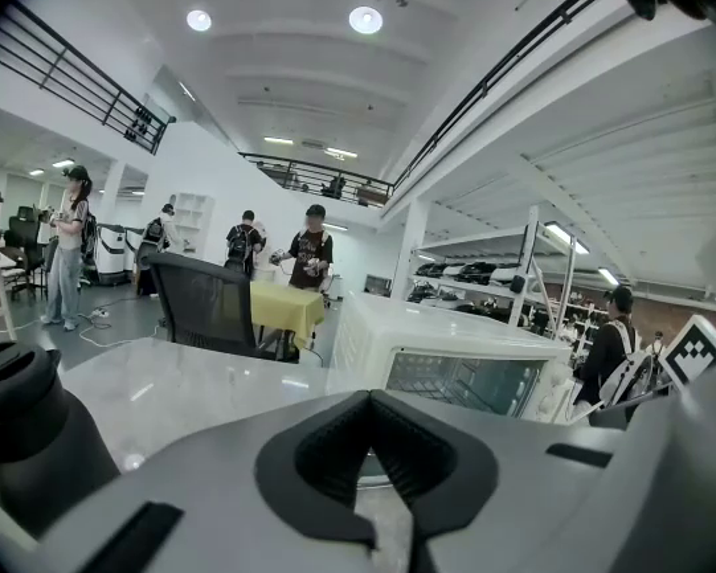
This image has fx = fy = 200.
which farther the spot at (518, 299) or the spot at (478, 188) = the spot at (478, 188)
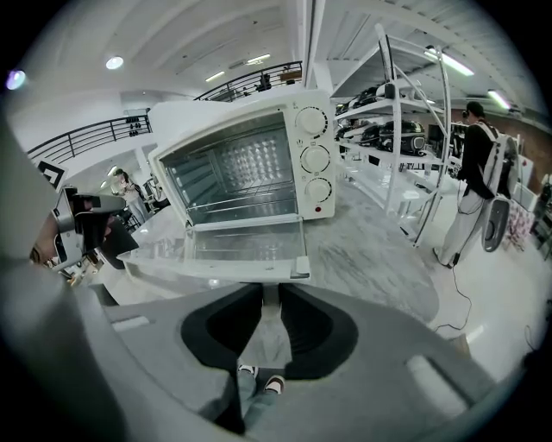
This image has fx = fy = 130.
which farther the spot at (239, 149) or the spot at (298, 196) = the spot at (239, 149)
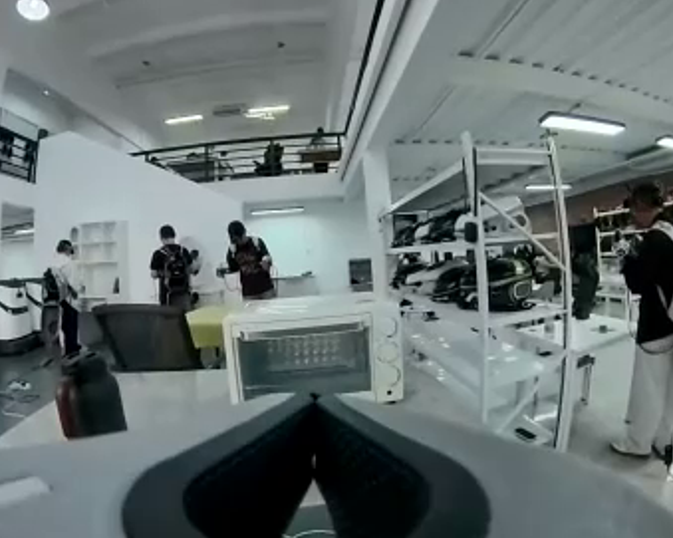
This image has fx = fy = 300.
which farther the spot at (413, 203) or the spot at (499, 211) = the spot at (413, 203)
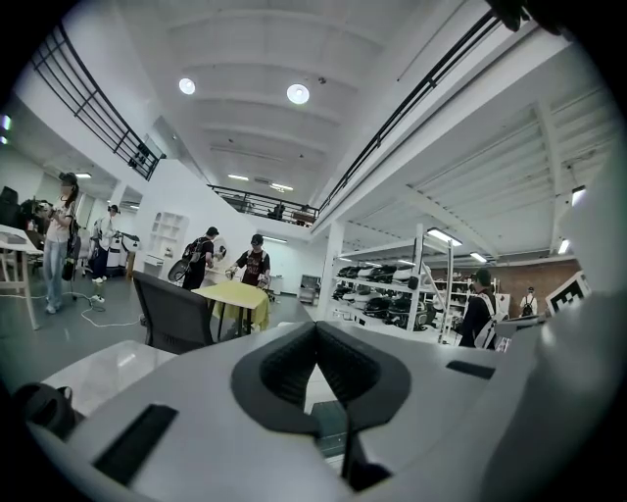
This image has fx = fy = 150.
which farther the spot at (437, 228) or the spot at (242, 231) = the spot at (242, 231)
